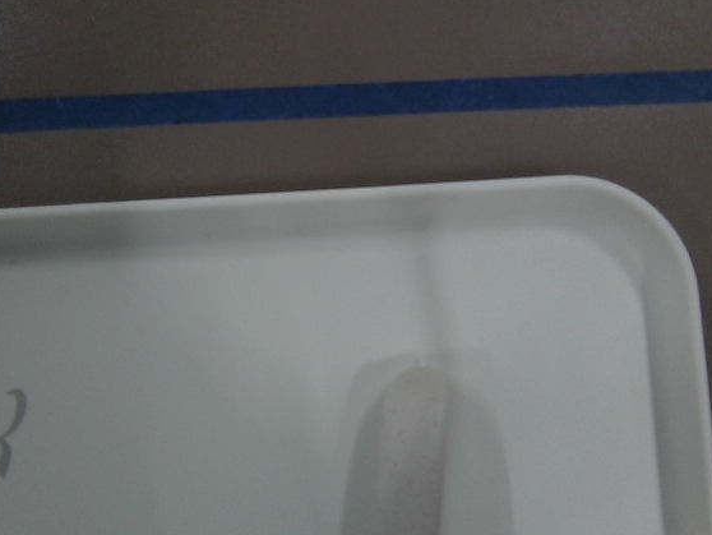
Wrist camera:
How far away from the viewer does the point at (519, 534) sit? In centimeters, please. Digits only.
16.0
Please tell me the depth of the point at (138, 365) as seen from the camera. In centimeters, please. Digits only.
16.6
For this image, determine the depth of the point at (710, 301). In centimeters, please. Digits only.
16.9
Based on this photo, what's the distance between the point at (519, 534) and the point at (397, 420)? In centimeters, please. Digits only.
4.7
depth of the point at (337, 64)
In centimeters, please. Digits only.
17.9
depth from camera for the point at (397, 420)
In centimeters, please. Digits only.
15.7
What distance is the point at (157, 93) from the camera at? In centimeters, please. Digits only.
17.9
